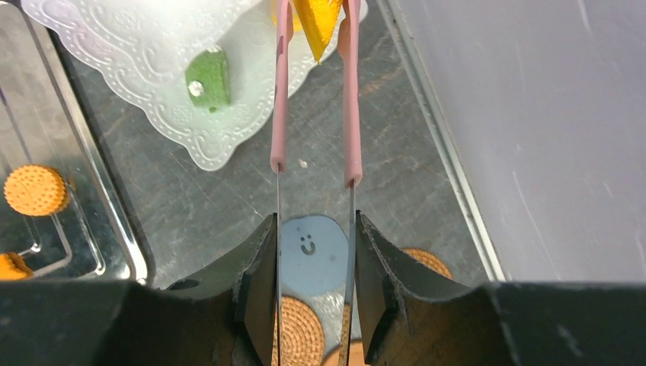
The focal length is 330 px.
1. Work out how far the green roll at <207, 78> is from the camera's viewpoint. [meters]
Estimated at 0.299 meters.
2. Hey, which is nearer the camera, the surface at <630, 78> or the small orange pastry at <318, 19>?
The small orange pastry at <318, 19>, I think.
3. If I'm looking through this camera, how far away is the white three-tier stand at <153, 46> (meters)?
Estimated at 0.202 meters.
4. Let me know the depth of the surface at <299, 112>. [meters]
Somewhere near 0.358 meters.
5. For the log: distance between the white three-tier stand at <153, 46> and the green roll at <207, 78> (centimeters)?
Around 9.7 centimeters, point to point.
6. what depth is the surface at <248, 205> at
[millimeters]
It's 345 millimeters away.
